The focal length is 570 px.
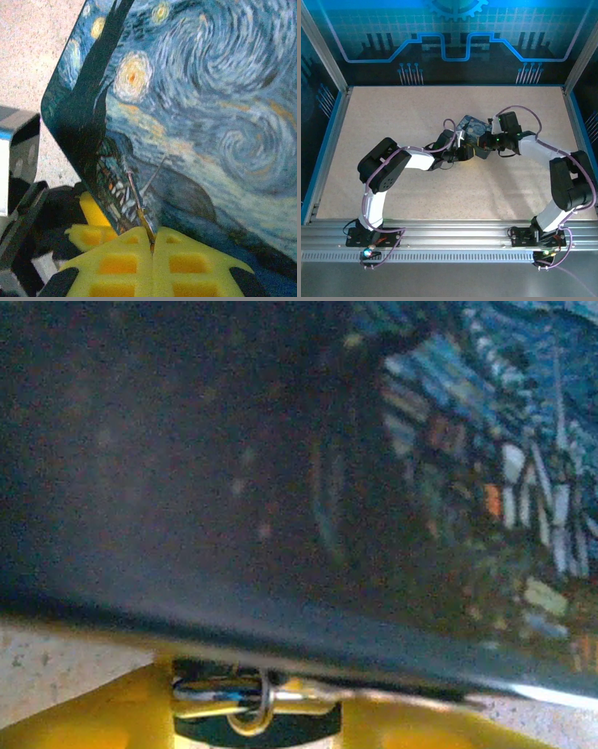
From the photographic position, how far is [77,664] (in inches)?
3.77

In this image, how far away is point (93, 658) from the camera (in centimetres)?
9.8

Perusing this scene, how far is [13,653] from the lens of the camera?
0.290 ft

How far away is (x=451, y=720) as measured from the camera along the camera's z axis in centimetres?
7.5

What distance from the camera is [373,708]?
0.079 m
